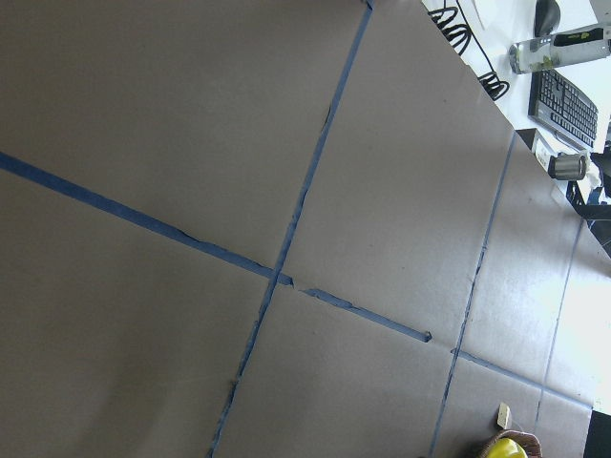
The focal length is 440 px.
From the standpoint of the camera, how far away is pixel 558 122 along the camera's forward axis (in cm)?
111.2

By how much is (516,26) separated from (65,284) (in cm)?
102.4

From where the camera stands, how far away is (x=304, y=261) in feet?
1.545

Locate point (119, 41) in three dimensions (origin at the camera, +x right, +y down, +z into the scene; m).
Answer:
(-0.140, -0.143, 0.334)

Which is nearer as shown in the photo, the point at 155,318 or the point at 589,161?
the point at 155,318

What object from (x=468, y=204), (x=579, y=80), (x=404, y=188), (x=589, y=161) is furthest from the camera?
(x=579, y=80)

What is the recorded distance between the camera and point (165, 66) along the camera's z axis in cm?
35.9

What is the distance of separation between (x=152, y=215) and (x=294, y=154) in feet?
0.526

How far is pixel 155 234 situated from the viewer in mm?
362

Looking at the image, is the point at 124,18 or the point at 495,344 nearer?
the point at 124,18

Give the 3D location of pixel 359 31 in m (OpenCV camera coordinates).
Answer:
(0.061, -0.228, 0.504)

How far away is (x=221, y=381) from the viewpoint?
16.23 inches

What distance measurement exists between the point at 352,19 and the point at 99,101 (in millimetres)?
300

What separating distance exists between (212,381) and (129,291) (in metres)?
0.118

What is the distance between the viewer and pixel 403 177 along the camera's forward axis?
1.884ft

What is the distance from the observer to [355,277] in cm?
52.7

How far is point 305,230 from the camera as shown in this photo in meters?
0.469

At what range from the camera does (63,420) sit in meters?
0.324

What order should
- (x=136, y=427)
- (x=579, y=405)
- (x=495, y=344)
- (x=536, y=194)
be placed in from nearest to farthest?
1. (x=136, y=427)
2. (x=495, y=344)
3. (x=536, y=194)
4. (x=579, y=405)

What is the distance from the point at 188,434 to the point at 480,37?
858mm

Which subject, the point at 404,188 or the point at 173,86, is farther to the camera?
the point at 404,188

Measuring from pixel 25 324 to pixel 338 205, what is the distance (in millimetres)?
315

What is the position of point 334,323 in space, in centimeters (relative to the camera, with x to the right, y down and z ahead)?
(3.3, 10.6, 50.8)
